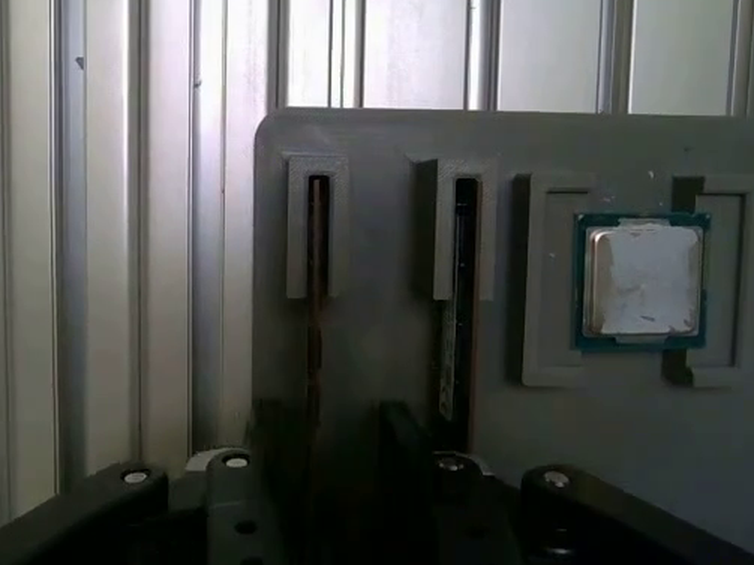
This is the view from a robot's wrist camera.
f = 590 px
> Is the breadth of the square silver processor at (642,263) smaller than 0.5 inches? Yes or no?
No.
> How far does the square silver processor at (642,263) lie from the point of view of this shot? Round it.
Roughly 16 centimeters.
